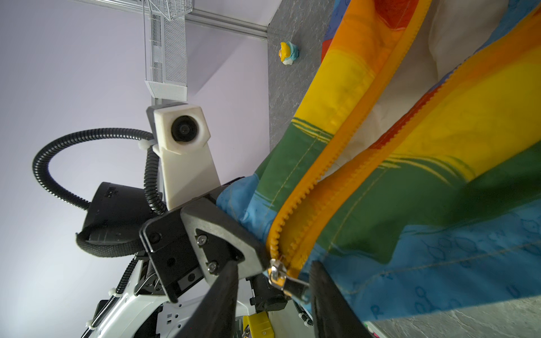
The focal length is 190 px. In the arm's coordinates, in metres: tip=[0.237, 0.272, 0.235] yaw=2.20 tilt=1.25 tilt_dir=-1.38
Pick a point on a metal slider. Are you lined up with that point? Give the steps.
Metal slider: pixel (296, 288)
Spot straight below the gripper: (496, 216)
Error right in the picture ≈ 0.004 m
Error up in the picture ≈ -0.009 m
Picture right, in the arm's axes = (cos(yaw), sin(yaw)) = (cos(2.20), sin(2.20)) = (-0.589, 0.808)
Picture up, in the arm's axes = (-sin(yaw), cos(yaw)) = (-0.808, -0.589)
Move = error right × picture right + error up × picture up = 0.004 × (-0.589, 0.808) + (-0.009) × (-0.808, -0.589) = (0.005, 0.009) m
New position = tip + move = (0.237, 0.272) + (0.005, 0.009) = (0.242, 0.281) m
Distance to move = √(0.005² + 0.009²) = 0.010 m
Lined up (within 0.02 m)? 0.010 < 0.02, so yes
